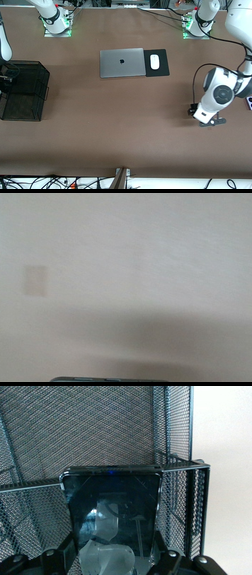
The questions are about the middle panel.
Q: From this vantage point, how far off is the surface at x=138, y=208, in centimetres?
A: 25.5 centimetres.
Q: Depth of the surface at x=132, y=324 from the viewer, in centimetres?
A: 25.6 centimetres.
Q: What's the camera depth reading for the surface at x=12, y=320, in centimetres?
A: 27.4 centimetres.
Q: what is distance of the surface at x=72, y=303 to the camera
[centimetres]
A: 26.4 centimetres.
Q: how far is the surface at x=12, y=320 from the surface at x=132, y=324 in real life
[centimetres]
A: 12.1 centimetres.
